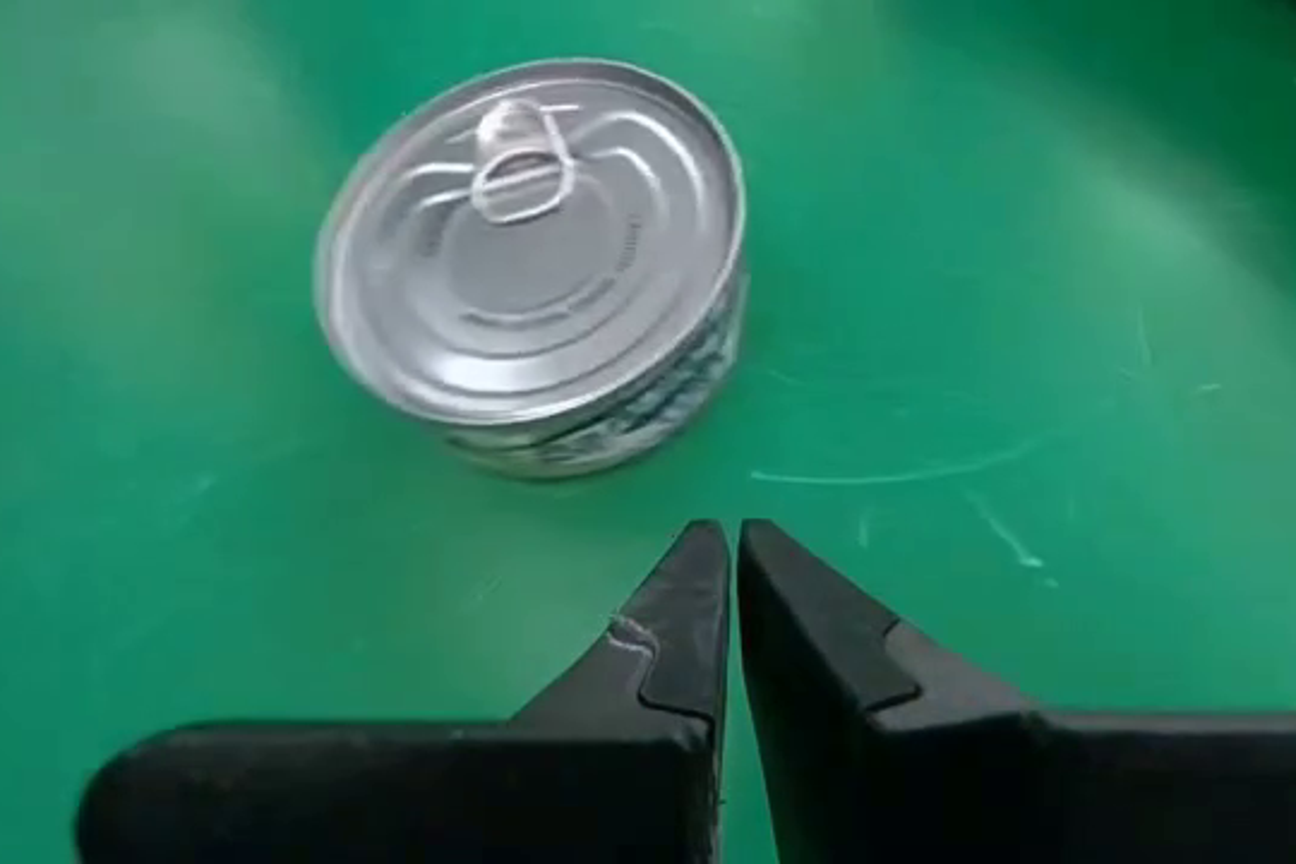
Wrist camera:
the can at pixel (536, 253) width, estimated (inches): 3.3
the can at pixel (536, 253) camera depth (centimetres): 14.9
